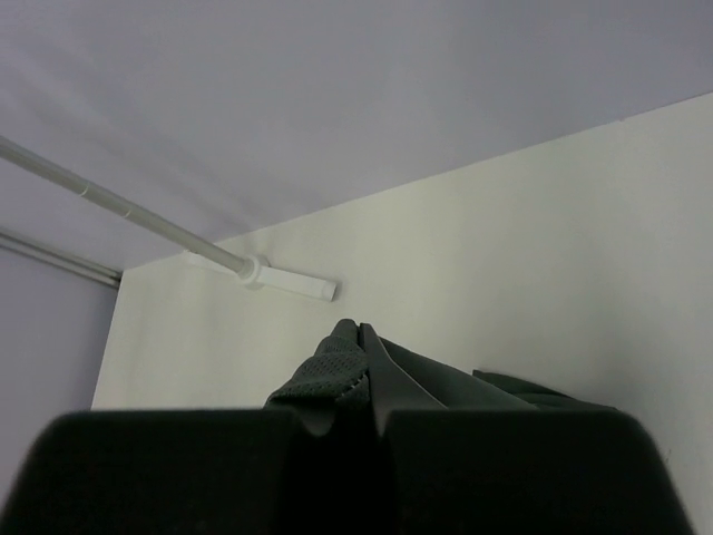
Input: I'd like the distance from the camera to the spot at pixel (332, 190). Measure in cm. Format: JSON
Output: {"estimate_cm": 69.0}
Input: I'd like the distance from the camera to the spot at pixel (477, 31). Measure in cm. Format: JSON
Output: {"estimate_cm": 43.9}
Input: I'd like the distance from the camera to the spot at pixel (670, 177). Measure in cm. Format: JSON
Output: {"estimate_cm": 50.0}
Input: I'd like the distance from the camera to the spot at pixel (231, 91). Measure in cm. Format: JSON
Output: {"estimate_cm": 50.6}
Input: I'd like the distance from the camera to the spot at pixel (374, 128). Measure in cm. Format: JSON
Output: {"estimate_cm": 56.4}
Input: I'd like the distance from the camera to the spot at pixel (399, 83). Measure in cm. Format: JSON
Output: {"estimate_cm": 49.8}
